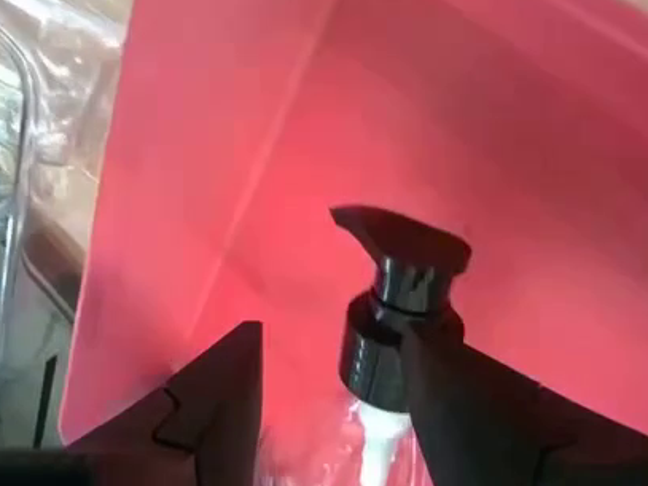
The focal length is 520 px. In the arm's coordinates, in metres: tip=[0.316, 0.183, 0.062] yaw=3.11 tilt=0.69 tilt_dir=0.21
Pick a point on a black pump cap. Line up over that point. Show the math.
Black pump cap: at (402, 270)
Spot straight below the gripper: (366, 321)
Gap right in the image ≈ 0.006 m
Gap up in the image ≈ 0.014 m
Image right, in the arm's axes = (cos(yaw), sin(yaw)) = (cos(3.11), sin(3.11)) = (-1.000, 0.032)
Image up, in the arm's axes = (-sin(yaw), cos(yaw)) = (-0.032, -1.000)
Move = gap right × image right + gap up × image up = 0.006 × (-1.000, 0.032) + 0.014 × (-0.032, -1.000) = (-0.006, -0.014) m
New position = tip + move = (0.316, 0.183) + (-0.006, -0.014) = (0.310, 0.169) m
Length of the move = √((-0.006)² + (-0.014)²) = 0.015 m
Lined up before the move (within 0.02 m)? 0.015 < 0.02, so yes
